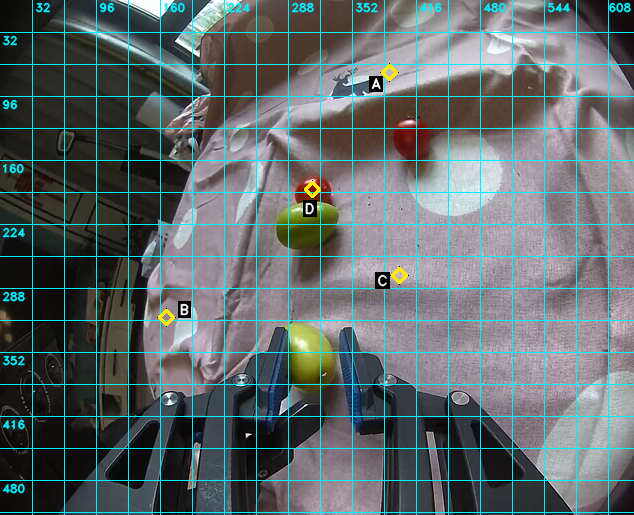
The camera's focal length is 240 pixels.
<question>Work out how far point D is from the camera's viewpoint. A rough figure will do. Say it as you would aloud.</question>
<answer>one hundred seventy-three millimetres</answer>
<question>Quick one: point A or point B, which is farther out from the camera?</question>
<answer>point B</answer>
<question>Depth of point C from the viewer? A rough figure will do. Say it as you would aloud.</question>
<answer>one hundred thirty-five millimetres</answer>
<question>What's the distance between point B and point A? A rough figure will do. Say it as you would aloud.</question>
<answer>four hundred twenty-six millimetres</answer>
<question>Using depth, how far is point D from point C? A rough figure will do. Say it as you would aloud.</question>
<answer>eighty-nine millimetres</answer>
